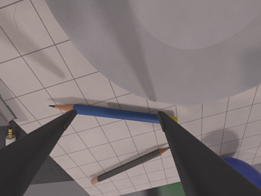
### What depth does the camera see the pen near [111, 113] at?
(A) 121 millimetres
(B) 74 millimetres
(A) 121 millimetres

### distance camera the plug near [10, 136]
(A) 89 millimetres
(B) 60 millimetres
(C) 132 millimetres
(C) 132 millimetres

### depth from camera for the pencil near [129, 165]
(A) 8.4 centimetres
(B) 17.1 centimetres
(B) 17.1 centimetres

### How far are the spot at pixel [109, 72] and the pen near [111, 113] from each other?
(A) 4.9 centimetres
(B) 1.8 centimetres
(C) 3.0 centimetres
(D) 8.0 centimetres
(A) 4.9 centimetres

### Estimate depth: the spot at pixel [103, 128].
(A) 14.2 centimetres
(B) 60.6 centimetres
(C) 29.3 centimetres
(A) 14.2 centimetres

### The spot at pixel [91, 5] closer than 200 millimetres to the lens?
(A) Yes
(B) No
(A) Yes

